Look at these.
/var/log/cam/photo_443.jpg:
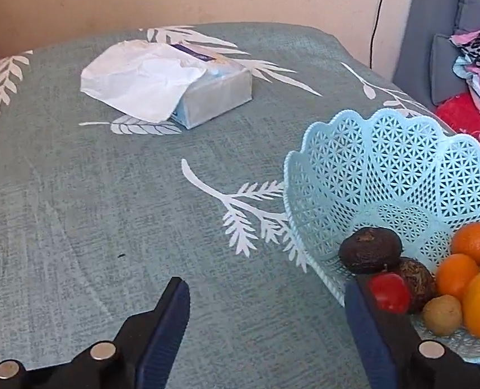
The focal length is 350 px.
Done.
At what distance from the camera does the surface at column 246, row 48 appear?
about 0.467 meters
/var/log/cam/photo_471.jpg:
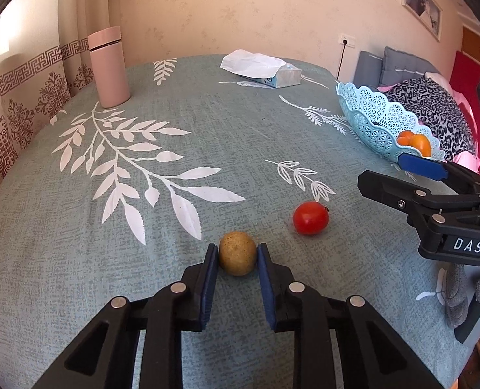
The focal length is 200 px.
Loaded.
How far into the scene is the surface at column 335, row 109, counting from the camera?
about 0.327 meters
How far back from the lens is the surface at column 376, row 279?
about 0.117 meters
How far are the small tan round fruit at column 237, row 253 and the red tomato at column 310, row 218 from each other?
about 0.060 meters
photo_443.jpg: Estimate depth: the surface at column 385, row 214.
about 0.260 meters
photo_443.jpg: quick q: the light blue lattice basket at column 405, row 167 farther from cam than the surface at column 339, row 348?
yep
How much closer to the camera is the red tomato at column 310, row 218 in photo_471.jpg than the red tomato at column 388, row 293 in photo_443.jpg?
0.036 meters
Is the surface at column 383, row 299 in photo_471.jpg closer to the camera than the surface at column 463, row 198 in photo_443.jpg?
yep
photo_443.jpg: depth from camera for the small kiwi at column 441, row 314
about 0.166 meters
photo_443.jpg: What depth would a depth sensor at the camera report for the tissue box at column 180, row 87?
about 0.293 meters
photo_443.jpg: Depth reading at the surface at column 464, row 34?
about 1.187 meters
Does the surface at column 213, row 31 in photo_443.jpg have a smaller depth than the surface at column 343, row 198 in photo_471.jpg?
nope
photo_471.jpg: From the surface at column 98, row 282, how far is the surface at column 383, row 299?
about 0.208 meters
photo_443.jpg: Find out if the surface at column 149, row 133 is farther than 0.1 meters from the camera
yep
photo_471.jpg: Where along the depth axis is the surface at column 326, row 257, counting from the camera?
about 0.133 meters
